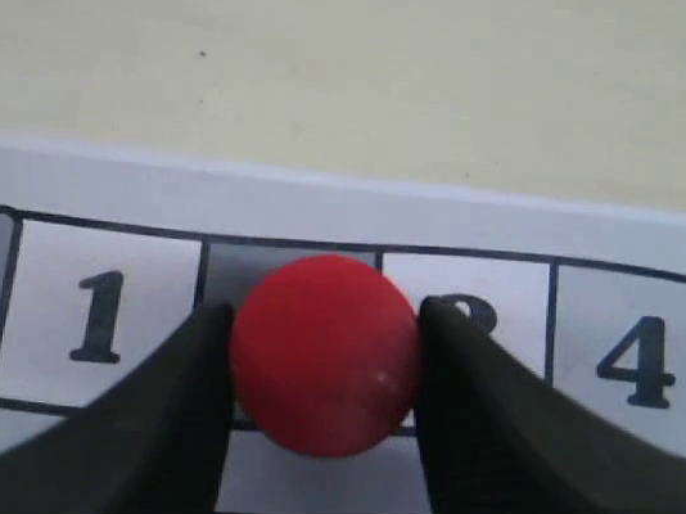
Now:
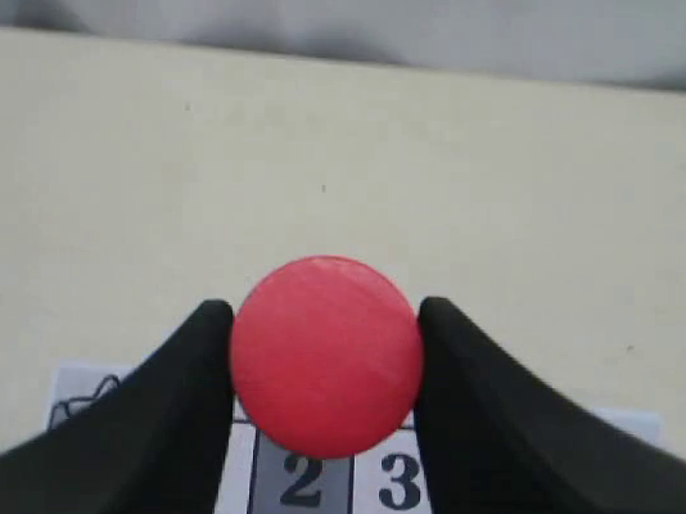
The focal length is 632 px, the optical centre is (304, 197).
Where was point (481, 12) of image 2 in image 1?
out of view
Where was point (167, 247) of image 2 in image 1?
out of view
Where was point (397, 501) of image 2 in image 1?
hidden
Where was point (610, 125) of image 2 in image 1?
out of view
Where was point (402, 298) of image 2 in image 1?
moved
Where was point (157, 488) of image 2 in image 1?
on the gripper
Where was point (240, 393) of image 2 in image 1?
on the gripper
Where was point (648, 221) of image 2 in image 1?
out of view
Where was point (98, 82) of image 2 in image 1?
out of view
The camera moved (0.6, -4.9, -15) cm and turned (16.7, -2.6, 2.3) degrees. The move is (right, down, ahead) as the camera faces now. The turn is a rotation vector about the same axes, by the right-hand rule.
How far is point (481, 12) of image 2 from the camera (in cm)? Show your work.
Match in image 1: out of view, so can't triangulate
Depth by eye ≈ 36.1 cm
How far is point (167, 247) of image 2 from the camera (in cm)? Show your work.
Match in image 1: out of view, so can't triangulate
Depth by eye ≈ 34.6 cm
